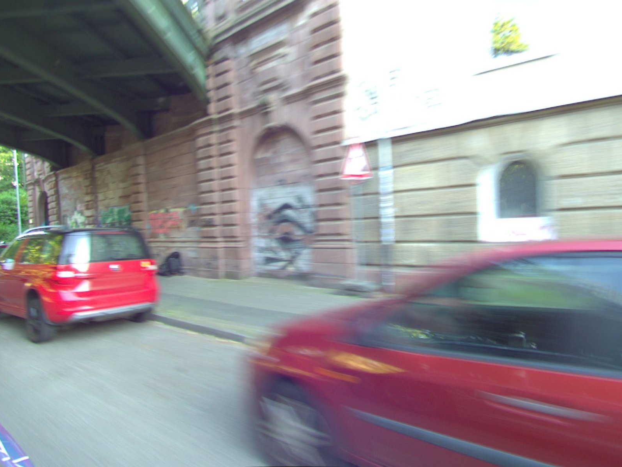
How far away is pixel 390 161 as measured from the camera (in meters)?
7.48

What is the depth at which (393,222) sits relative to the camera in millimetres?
7483

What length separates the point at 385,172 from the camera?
7473 millimetres

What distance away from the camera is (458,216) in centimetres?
679

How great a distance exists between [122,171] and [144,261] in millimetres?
9559

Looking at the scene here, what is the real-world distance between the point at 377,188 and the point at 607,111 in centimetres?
362

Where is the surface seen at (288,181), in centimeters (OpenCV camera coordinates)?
(-56, -126, 959)

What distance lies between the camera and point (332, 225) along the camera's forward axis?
8.14 metres

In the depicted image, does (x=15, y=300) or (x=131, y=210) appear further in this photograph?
(x=131, y=210)

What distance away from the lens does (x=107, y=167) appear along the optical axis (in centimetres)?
1497

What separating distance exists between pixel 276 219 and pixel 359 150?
345 cm

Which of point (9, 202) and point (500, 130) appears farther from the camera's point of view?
point (9, 202)

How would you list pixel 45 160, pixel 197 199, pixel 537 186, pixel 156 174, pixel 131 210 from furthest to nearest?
pixel 45 160, pixel 131 210, pixel 156 174, pixel 197 199, pixel 537 186

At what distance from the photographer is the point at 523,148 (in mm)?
6238

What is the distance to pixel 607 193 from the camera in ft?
18.2

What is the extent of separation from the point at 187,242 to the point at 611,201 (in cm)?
1003

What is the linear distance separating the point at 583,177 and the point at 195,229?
9.32 meters

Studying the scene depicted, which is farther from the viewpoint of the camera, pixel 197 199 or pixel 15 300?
pixel 197 199

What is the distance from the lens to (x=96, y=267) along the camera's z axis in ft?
18.0

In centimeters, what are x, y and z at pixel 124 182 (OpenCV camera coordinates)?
(-688, -183, 1406)

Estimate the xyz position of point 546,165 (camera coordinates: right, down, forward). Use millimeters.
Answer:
(3705, -1047, 6245)

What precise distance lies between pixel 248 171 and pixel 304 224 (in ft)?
7.33

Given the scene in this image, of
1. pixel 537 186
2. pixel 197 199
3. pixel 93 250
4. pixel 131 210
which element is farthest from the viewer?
pixel 131 210
